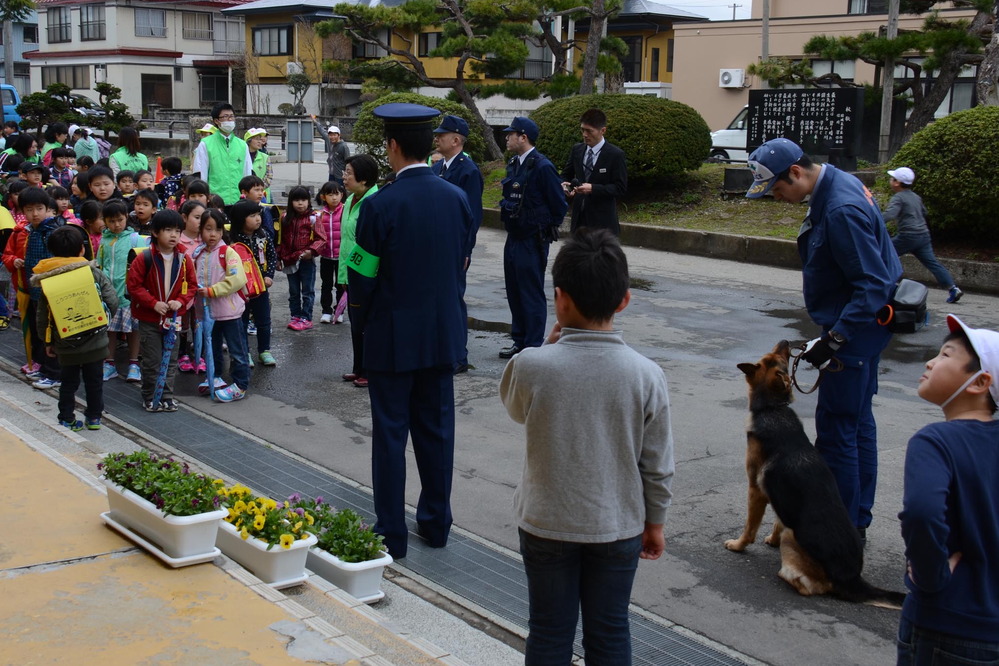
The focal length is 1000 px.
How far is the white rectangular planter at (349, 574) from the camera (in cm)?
425.8
